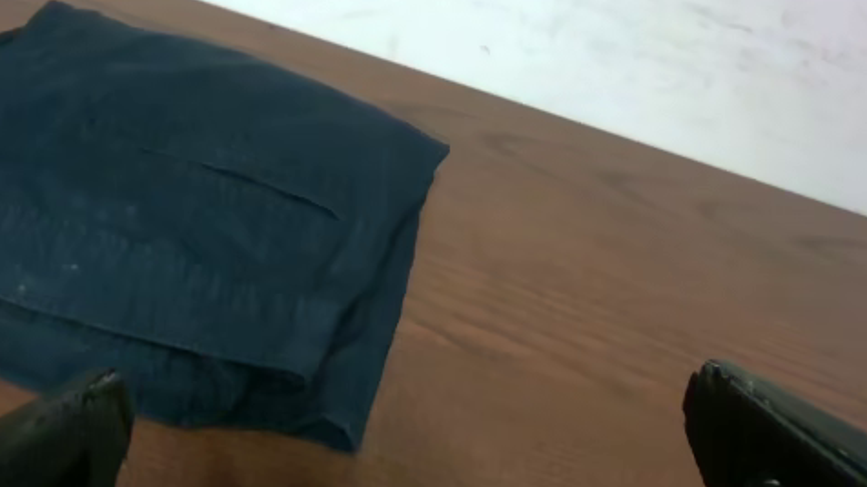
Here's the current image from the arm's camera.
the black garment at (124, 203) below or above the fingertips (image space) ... Above
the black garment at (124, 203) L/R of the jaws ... Left
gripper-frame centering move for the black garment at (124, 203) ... Left 0.131 m, then down 0.055 m
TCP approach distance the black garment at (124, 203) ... 0.169 m
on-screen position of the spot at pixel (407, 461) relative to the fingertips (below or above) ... Below
